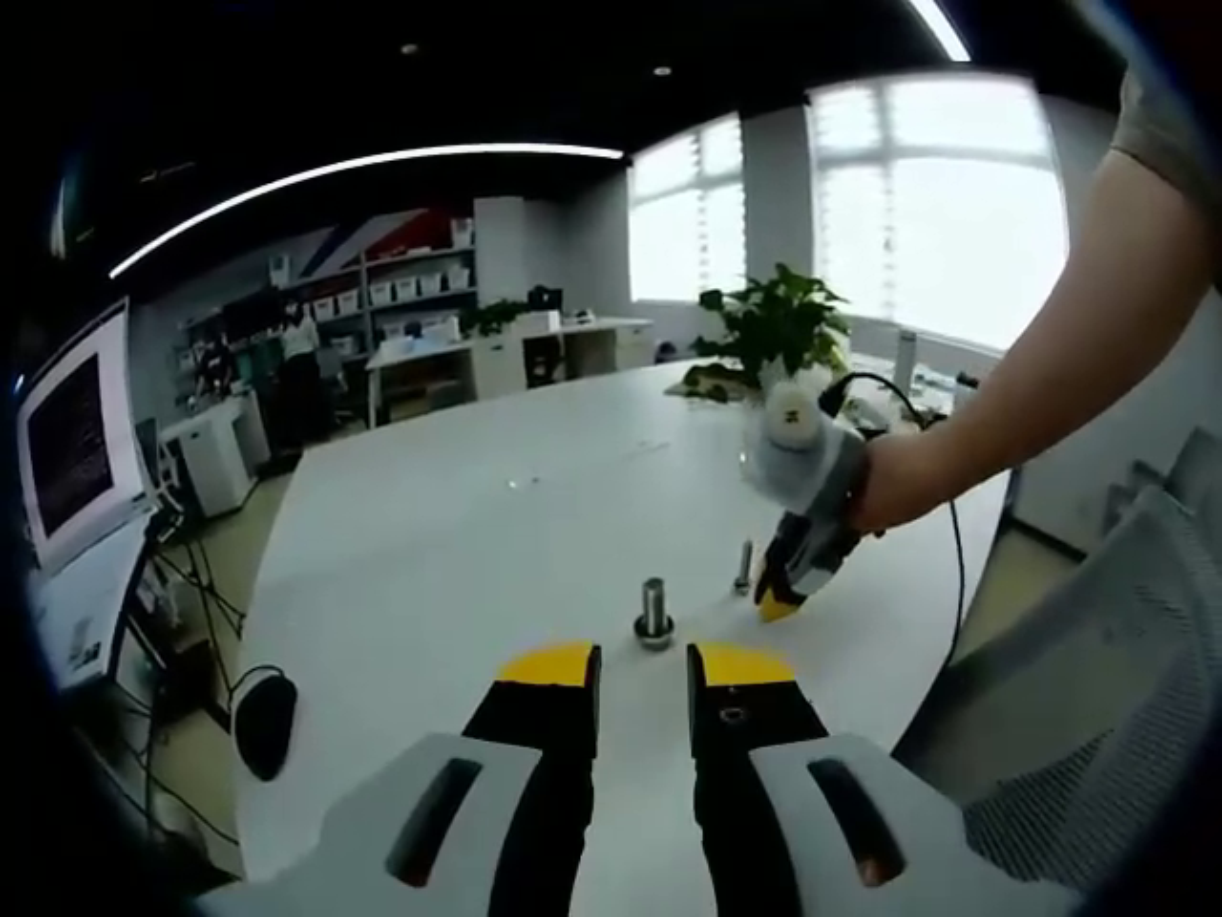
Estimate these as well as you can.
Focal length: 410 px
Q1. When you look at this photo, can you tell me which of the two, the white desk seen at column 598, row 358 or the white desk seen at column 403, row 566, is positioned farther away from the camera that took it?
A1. the white desk seen at column 598, row 358

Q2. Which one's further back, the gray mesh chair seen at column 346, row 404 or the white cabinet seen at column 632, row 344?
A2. the gray mesh chair

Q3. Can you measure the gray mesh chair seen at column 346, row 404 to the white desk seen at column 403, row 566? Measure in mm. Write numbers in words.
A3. four thousand nine hundred nineteen millimetres

